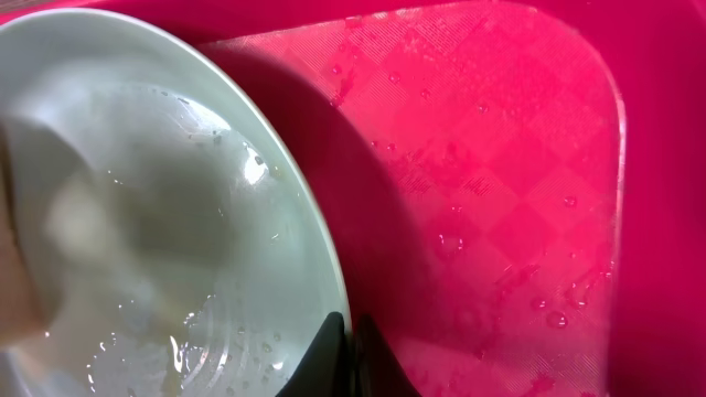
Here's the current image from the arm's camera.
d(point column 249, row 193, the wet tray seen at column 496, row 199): 70 millimeters
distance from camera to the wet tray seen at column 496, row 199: 90 millimeters
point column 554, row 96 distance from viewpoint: 84 millimeters
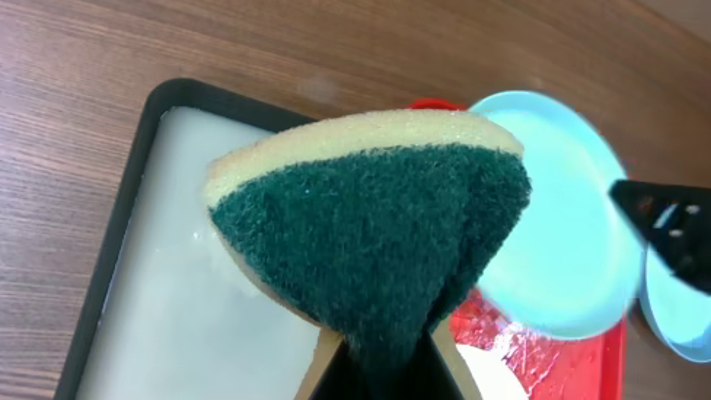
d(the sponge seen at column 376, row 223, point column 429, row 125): 18 millimeters
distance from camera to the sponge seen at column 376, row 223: 77 millimeters
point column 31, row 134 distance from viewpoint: 322 millimeters
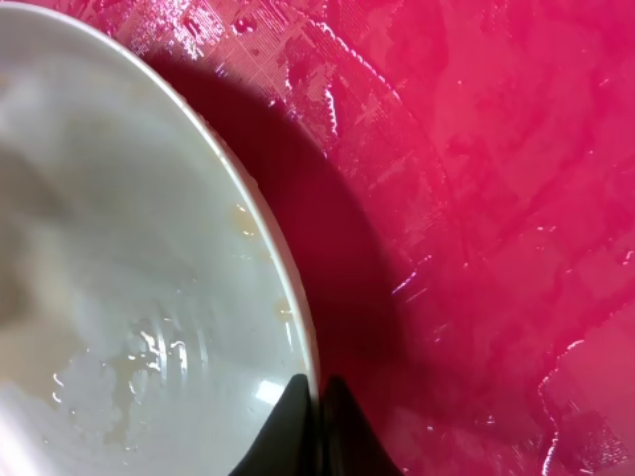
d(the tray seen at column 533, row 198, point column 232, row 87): 72 millimeters
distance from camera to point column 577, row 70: 77 millimeters
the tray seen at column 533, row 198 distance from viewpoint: 83 millimeters
